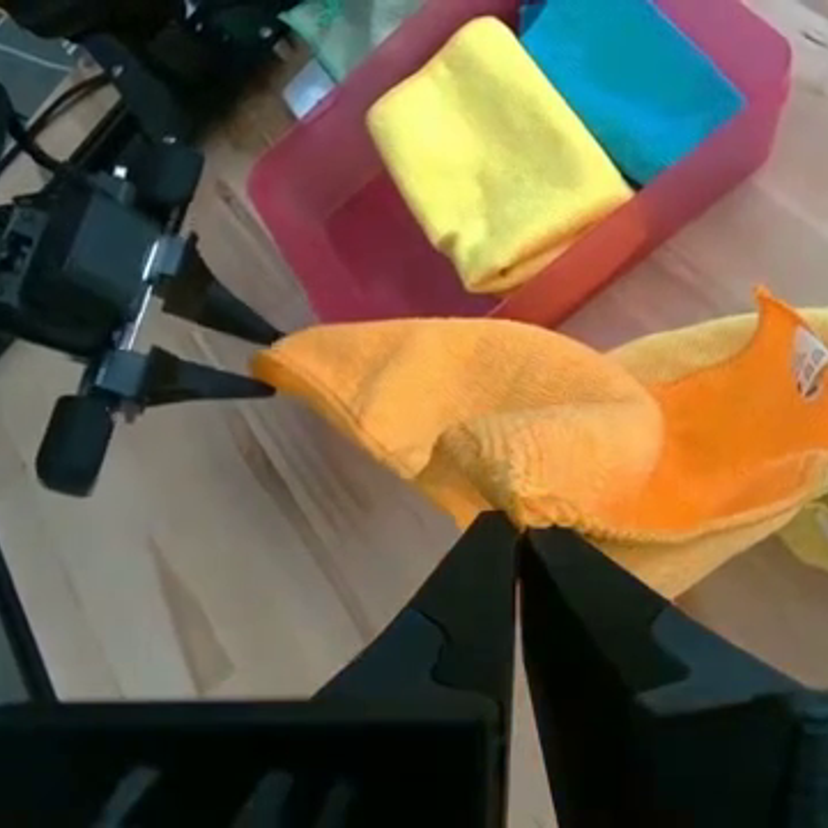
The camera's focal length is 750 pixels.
Question: How wide does the hand have to open to take the yellow towel at (507, 175)? A rough figure will do.
Answer: Edge to edge, the yellow towel at (507, 175) spans 10 cm.

Question: Estimate depth: the yellow towel at (507, 175). A rough figure will do.
Answer: The photo places the yellow towel at (507, 175) at a depth of 39 cm.

